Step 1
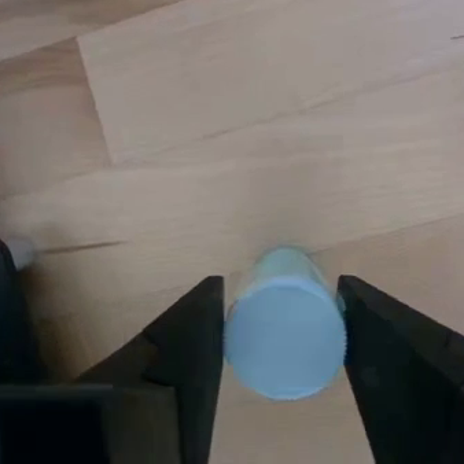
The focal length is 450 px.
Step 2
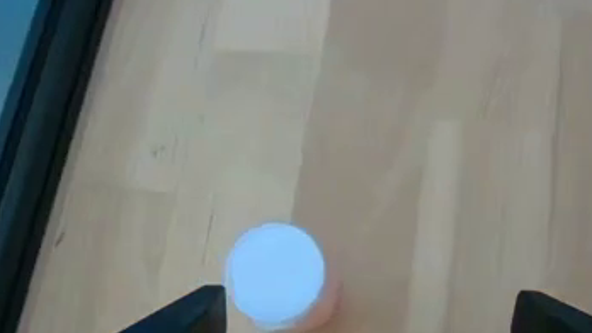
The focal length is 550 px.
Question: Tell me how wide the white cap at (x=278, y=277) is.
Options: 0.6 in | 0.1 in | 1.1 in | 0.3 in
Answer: 1.1 in

